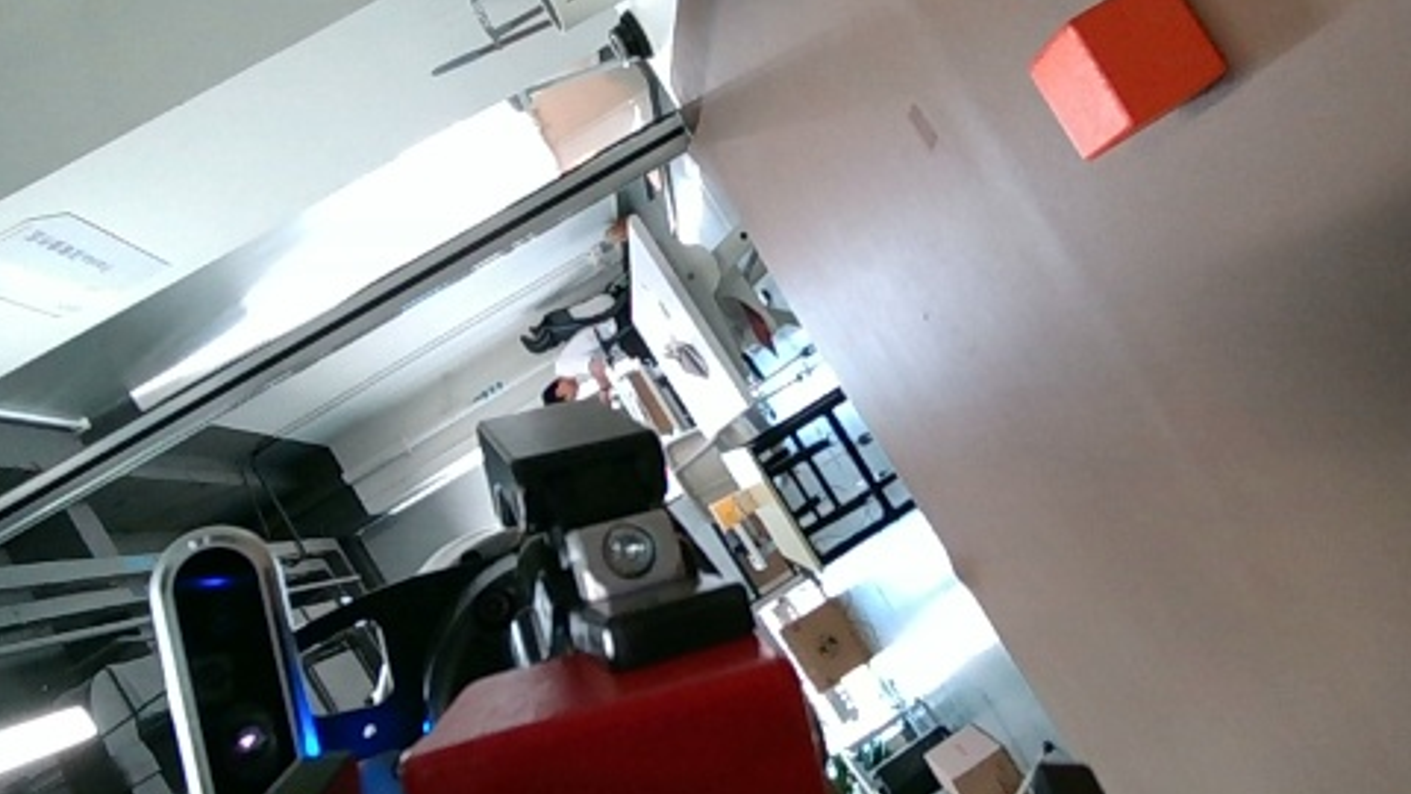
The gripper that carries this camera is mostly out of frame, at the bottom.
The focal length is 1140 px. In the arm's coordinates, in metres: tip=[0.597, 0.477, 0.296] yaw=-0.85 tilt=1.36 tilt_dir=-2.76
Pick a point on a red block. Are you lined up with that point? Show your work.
Red block: at (1133, 54)
Going straight down, the gripper lands: right of the picture
Offset right in the picture ≈ -0.134 m
Offset up in the picture ≈ -0.216 m
Picture right, in the arm's axes = (cos(yaw), sin(yaw)) = (cos(-0.85), sin(-0.85)) = (0.660, -0.751)
Picture up, in the arm's axes = (-sin(yaw), cos(yaw)) = (0.751, 0.660)
Move = offset right × picture right + offset up × picture up = -0.134 × (0.660, -0.751) + (-0.216) × (0.751, 0.660) = (-0.251, -0.042) m
New position = tip + move = (0.597, 0.477) + (-0.251, -0.042) = (0.346, 0.435) m
Distance to move = √((-0.251)² + (-0.042)²) = 0.254 m
Lined up (within 0.02 m)? 0.254 ≥ 0.02, so no
